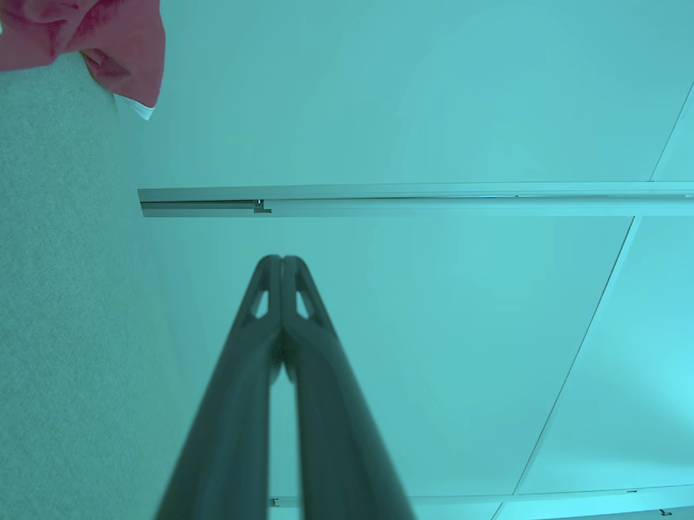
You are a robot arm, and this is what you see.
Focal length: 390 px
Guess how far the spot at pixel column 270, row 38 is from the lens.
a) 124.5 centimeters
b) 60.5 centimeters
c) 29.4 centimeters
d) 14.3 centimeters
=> b)
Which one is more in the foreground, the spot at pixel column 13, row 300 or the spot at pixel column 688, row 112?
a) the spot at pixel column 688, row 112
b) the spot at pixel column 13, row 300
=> b)
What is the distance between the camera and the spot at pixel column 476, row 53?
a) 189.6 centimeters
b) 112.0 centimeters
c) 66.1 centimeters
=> c)
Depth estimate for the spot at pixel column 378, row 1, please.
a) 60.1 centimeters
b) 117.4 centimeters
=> a)
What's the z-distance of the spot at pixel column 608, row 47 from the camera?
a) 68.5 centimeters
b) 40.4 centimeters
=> a)
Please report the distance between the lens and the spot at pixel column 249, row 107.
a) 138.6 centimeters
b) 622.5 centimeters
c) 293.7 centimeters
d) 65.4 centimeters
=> d)
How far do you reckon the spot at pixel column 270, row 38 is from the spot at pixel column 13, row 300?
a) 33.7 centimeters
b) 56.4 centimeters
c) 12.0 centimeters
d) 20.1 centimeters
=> b)
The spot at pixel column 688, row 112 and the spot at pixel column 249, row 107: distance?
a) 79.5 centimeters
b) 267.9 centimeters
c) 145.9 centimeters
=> a)
